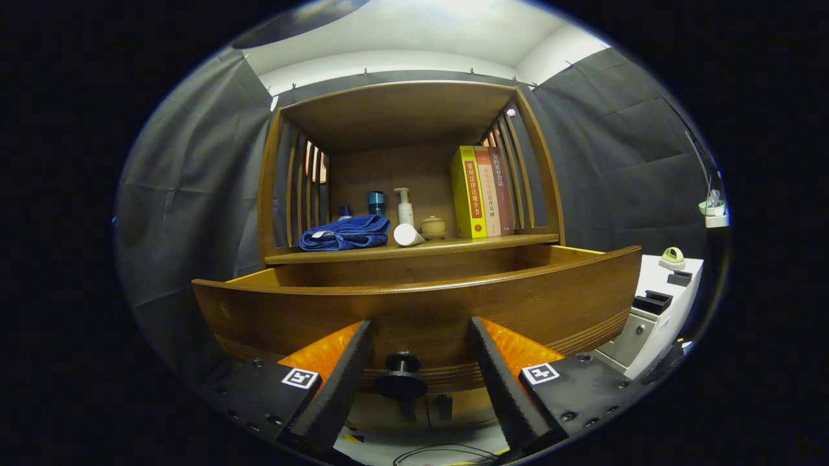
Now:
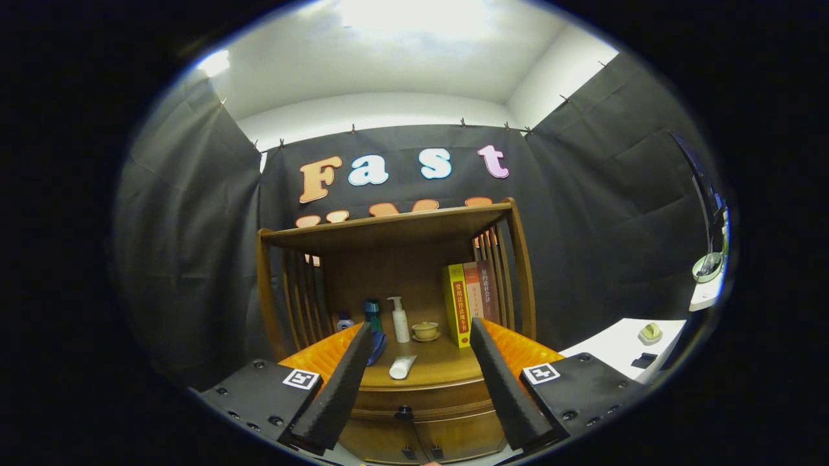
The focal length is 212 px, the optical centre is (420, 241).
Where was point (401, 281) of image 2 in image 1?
[409, 177]
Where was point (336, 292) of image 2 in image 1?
[340, 190]
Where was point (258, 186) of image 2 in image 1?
[268, 120]
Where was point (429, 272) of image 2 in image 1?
[437, 169]
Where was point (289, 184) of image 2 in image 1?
hidden
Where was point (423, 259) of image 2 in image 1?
[433, 158]
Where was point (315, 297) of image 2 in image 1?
[318, 189]
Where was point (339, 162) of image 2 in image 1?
hidden
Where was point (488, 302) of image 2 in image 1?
[501, 186]
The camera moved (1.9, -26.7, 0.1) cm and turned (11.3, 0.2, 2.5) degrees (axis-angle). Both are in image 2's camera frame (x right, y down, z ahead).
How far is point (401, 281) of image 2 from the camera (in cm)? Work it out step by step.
Same point in image 1: (409, 177)
Lens distortion: too large to triangulate
Depth ≈ 72.6 cm
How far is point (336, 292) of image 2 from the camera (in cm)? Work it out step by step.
Same point in image 1: (340, 190)
Lens distortion: too large to triangulate
Depth ≈ 71.3 cm
